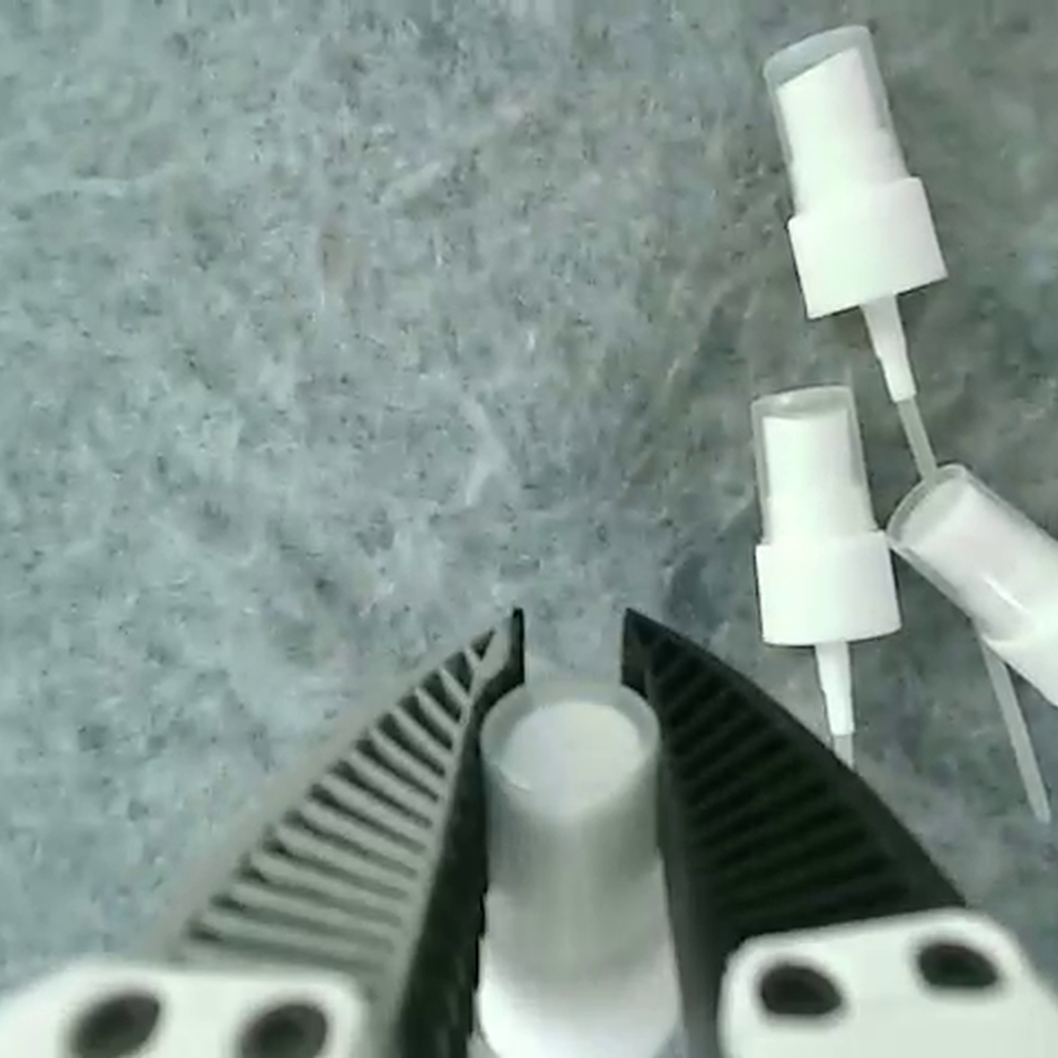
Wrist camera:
**Question:** Considering only width, is the frosted cap at 812,474 narrow enough to pass between fingers opened to 4 centimeters? Reply YES or NO.
**Answer:** YES

**Question:** Right or left: which way would the frosted cap at 812,474 need to move to be horizontally centred in the frame?
**Answer:** Left

